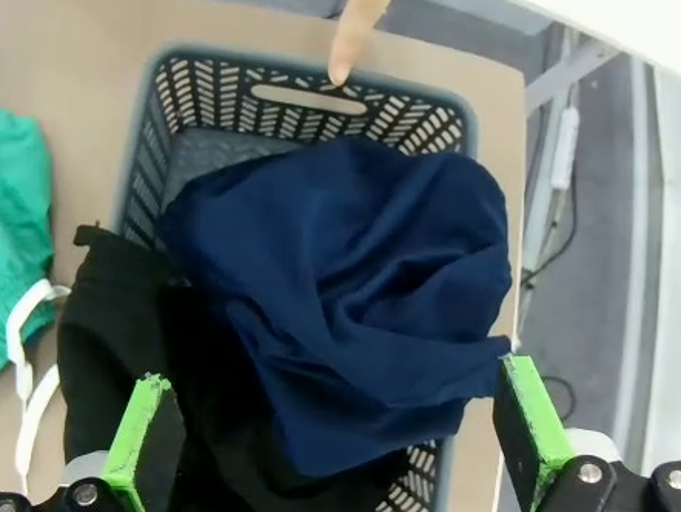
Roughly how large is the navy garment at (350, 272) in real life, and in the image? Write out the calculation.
Physical size ≈ 18.1 cm
Endpoints: (309, 148), (408, 445)
Size in pixels = √((408 - 309)² + (445 - 148)²) = 313 px
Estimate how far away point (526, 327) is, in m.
1.488
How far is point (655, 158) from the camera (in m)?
1.635
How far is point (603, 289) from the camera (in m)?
1.565
